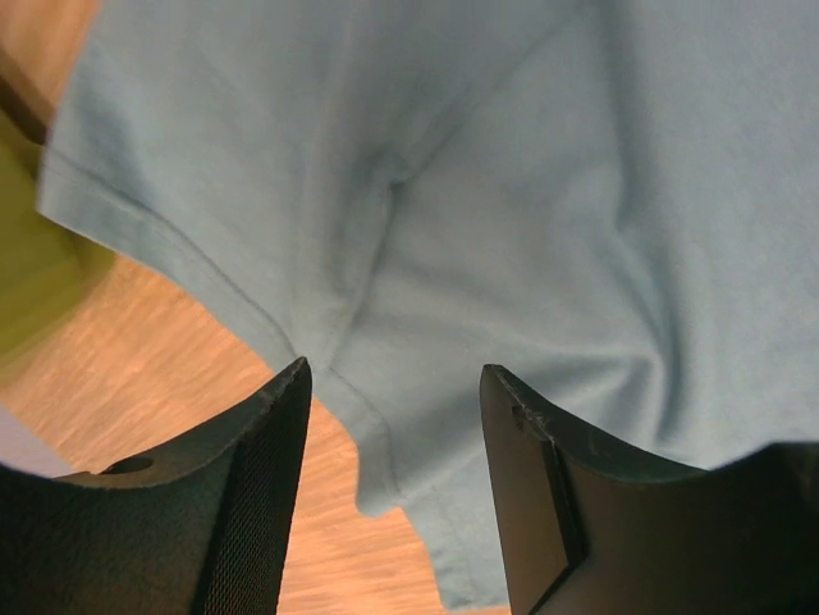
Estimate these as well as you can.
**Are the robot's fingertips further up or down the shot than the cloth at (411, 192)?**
Down

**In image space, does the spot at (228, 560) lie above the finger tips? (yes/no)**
No

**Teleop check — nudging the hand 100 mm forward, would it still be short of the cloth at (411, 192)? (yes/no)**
No

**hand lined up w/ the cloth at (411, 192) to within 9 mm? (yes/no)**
No

